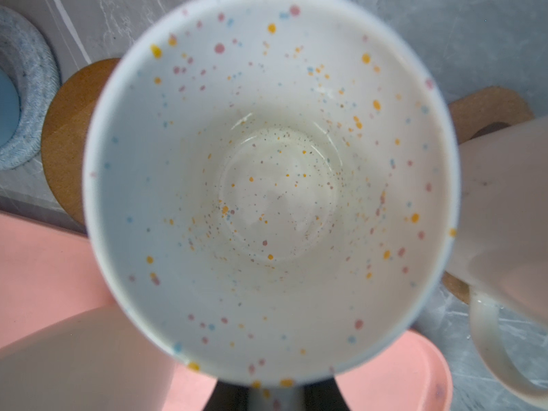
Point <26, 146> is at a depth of 7 in.
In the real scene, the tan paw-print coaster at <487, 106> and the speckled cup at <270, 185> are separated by 6 in, point to point.
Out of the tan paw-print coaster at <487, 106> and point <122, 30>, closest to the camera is the tan paw-print coaster at <487, 106>.
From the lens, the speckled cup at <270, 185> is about 5 in away.
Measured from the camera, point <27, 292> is 7 in away.
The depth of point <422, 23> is 6 in.
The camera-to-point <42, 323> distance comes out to 7 in.
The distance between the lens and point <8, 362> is 3 in.
